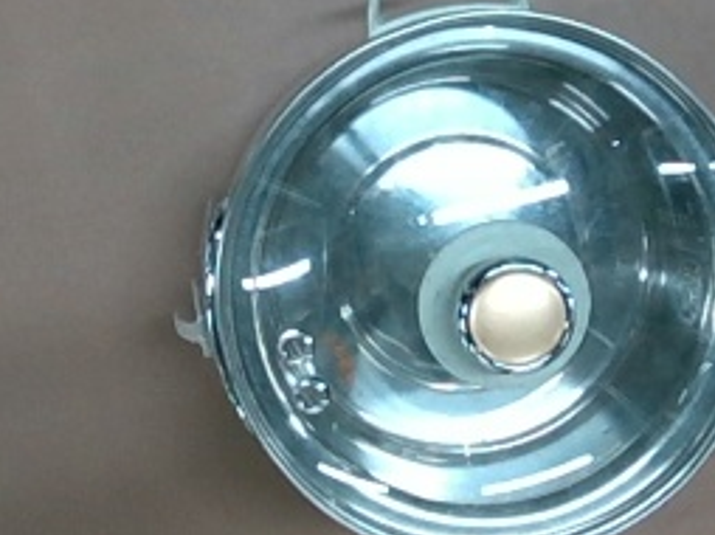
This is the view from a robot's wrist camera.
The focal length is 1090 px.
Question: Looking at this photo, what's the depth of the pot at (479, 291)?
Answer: ~42.0 centimetres

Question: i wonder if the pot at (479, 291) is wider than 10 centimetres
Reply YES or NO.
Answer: YES

